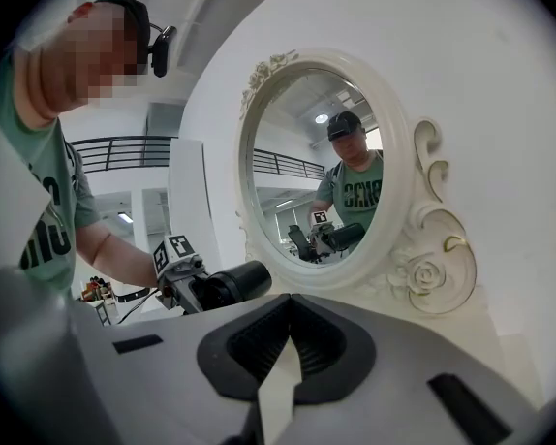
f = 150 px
Prompt: Find the distance between pixel (238, 157) and pixel (380, 243). Give it in m.
Response: 0.53 m

Prompt: For this image, determine the depth of pixel (243, 119). Give it in m.
Response: 0.47 m

Prompt: Give the 3D distance separating pixel (212, 245) and pixel (239, 241). Give it in m.
Response: 0.43 m

Prompt: So how far away from us is pixel (380, 243) in this picture, in m?
Response: 0.21 m

